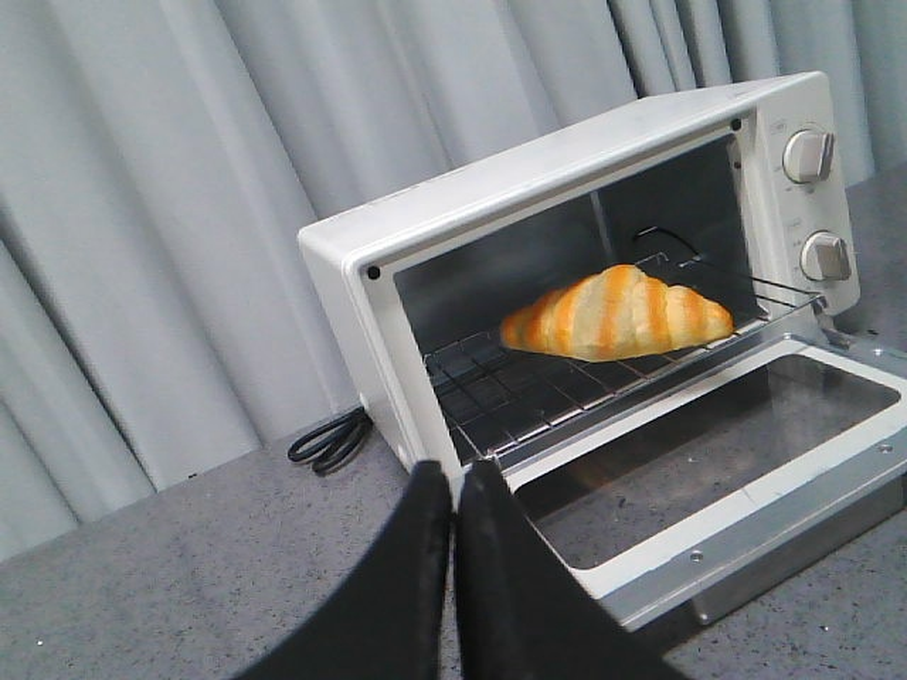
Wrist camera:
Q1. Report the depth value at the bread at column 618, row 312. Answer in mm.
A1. Maybe 454mm.

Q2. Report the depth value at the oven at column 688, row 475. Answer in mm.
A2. Maybe 444mm.

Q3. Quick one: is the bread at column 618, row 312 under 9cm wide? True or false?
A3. True

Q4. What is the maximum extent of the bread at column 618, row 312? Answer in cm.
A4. Looks like 14.9cm.

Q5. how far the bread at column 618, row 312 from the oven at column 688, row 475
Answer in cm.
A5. It comes to 11.1cm.

